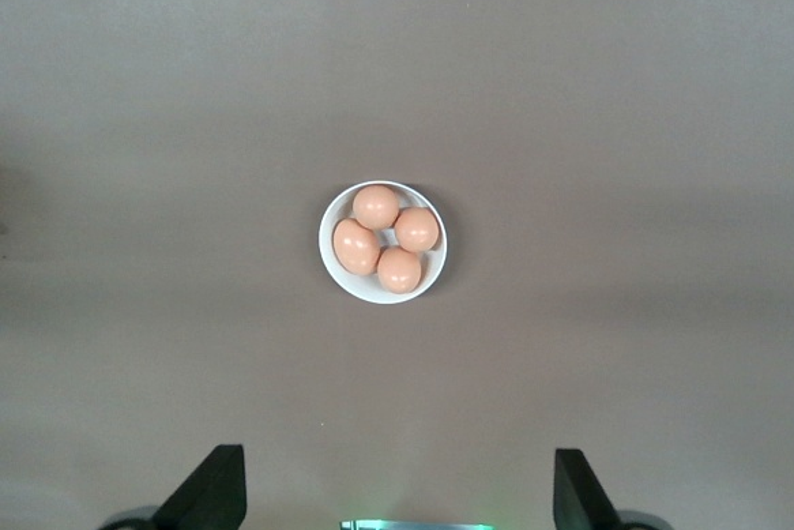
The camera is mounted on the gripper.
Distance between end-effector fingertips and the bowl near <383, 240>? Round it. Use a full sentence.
The Euclidean distance from the gripper fingertips to the bowl near <383, 240> is 37 cm.
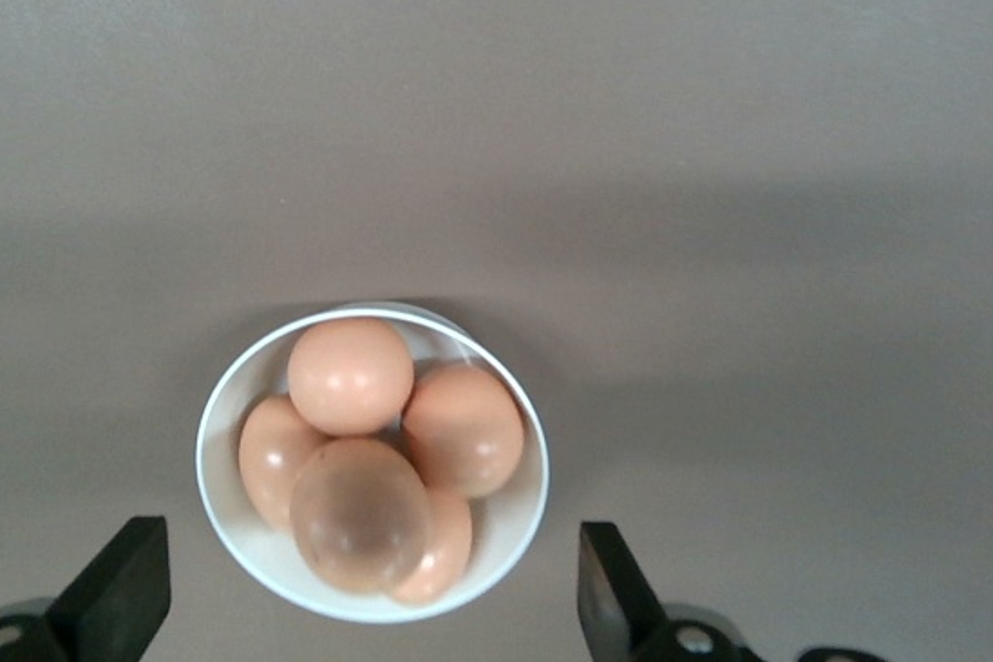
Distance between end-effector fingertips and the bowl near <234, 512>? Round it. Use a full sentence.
The Euclidean distance from the gripper fingertips to the bowl near <234, 512> is 11 cm.
